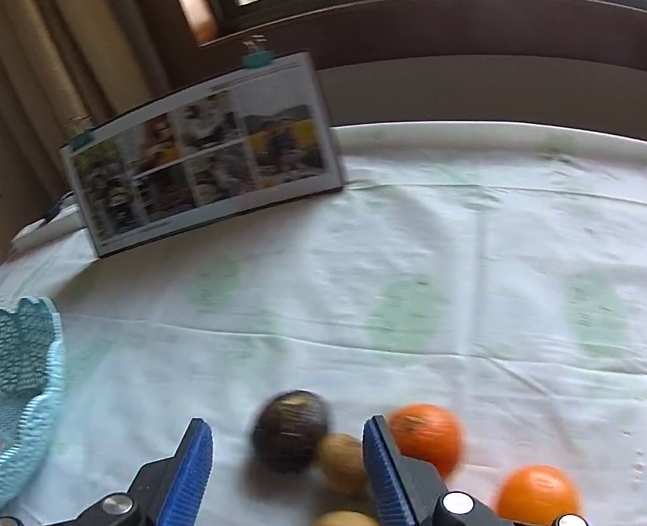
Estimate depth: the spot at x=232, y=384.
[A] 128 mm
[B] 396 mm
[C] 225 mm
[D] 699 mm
C

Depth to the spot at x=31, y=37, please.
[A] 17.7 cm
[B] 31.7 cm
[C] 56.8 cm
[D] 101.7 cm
C

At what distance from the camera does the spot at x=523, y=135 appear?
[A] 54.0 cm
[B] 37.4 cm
B

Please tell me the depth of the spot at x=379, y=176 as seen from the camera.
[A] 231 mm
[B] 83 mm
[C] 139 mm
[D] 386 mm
D

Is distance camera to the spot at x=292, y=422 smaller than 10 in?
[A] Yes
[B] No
A

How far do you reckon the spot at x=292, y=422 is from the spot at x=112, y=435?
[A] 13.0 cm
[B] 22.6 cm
A

